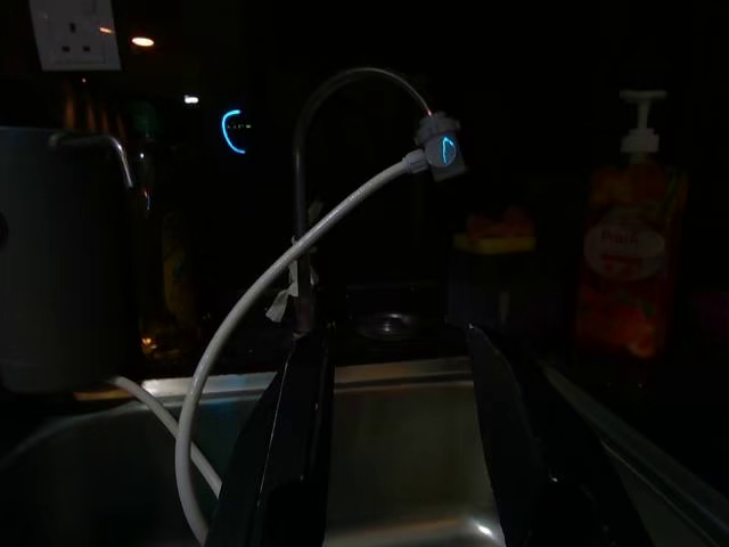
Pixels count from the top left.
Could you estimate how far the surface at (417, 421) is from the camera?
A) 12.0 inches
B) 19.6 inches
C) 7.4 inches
B) 19.6 inches
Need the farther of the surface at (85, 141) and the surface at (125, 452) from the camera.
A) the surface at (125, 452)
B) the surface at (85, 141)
A) the surface at (125, 452)
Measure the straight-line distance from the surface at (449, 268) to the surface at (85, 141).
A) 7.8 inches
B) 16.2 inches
B) 16.2 inches
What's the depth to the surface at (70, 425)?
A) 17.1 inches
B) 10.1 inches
A) 17.1 inches
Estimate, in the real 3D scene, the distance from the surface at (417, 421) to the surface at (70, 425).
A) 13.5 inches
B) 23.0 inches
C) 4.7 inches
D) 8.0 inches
A) 13.5 inches
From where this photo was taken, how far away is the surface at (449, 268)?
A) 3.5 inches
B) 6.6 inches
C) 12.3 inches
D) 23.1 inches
D) 23.1 inches
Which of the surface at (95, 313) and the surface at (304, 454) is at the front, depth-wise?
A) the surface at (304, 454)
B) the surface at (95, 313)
A) the surface at (304, 454)
